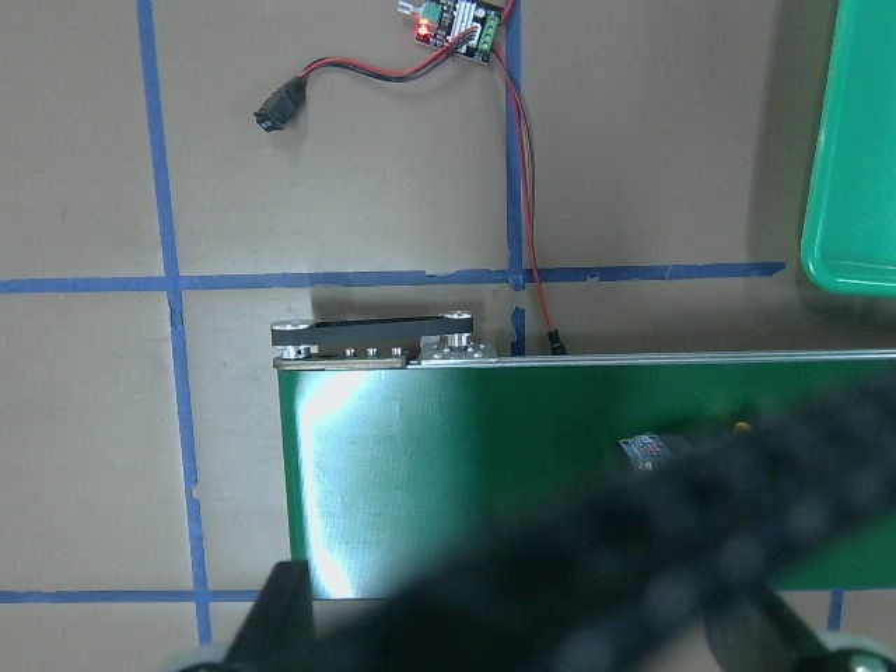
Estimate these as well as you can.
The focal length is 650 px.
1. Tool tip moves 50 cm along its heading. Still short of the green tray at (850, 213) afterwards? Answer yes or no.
no
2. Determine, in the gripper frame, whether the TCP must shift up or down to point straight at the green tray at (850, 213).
Move the gripper up.
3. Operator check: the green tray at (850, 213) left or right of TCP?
I'd say right.
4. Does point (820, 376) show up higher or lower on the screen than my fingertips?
Point (820, 376) is higher in the image.
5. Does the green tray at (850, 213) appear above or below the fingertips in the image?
In the image, the green tray at (850, 213) is above the fingertips.
